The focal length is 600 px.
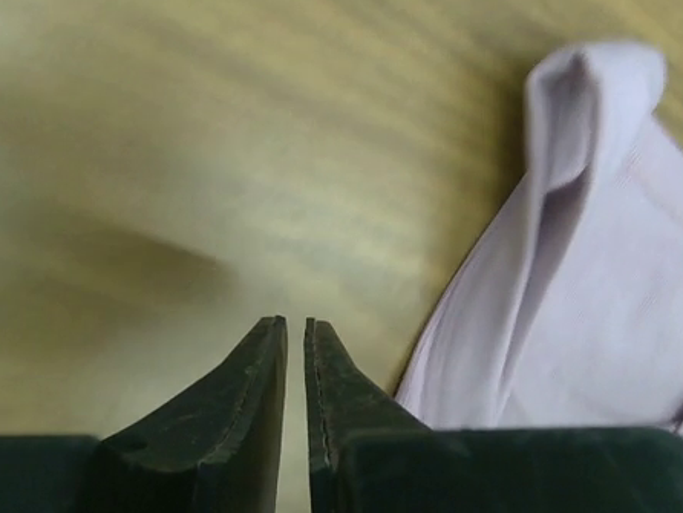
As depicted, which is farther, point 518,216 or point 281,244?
point 518,216

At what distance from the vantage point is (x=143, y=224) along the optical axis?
0.159 meters

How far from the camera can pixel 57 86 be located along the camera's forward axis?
143mm

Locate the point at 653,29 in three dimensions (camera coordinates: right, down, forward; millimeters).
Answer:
(115, -83, 224)

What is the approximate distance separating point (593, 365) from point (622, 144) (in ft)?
0.337

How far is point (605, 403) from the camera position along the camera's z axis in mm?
257

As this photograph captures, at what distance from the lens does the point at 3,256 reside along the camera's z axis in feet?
0.478

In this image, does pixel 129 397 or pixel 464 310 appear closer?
pixel 129 397

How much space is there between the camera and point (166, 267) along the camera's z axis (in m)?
0.164

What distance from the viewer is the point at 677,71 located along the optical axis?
234mm

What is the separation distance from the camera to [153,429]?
0.079m

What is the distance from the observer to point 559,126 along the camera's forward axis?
19.0cm

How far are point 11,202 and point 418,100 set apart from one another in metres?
0.119

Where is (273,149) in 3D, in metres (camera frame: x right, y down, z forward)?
(-0.020, -0.030, 0.170)

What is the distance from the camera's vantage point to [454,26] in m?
0.188

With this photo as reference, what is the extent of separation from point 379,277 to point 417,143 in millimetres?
45

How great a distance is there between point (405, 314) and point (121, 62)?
0.116 meters

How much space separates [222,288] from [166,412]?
0.289ft

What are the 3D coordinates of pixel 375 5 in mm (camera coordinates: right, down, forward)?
(10, -73, 175)

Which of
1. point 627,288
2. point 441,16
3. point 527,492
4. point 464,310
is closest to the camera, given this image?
point 527,492

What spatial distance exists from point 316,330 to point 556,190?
0.111 metres

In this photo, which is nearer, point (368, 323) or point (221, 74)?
point (221, 74)

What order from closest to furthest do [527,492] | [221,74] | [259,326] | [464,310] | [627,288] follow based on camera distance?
[527,492] < [259,326] < [221,74] < [464,310] < [627,288]
